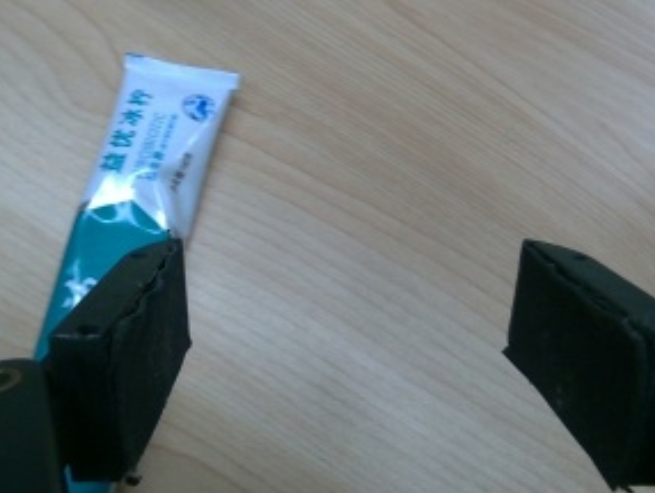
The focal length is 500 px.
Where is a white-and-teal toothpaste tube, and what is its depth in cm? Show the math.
Position in the image: (140, 205)
Edge pixels: (86, 199), (188, 232)
Span in pixels = √((188 − 86)² + (232 − 199)²) = 107 px
True span ≈ 3.5 cm
Distance = focal length × true span / span in pixels = 500 × 3.5 / 107 = 16.4 cm
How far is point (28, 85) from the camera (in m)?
0.196
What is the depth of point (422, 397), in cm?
17.7
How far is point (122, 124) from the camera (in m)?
0.178
